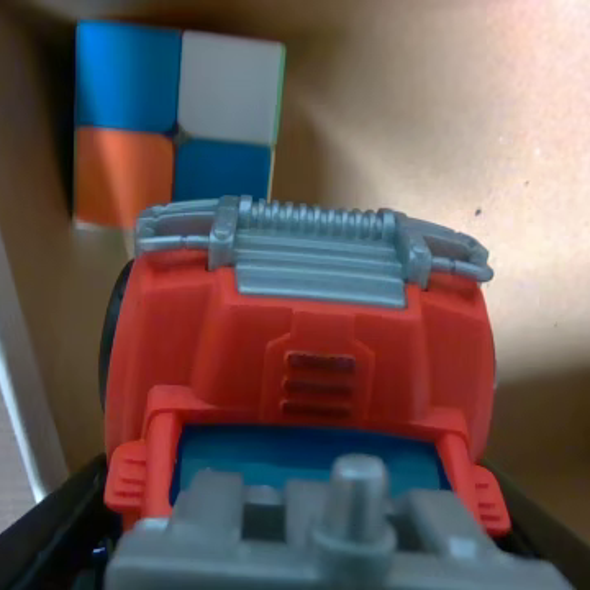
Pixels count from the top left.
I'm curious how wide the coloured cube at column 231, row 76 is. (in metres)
0.025 metres
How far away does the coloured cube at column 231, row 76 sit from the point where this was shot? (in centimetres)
13.0 centimetres
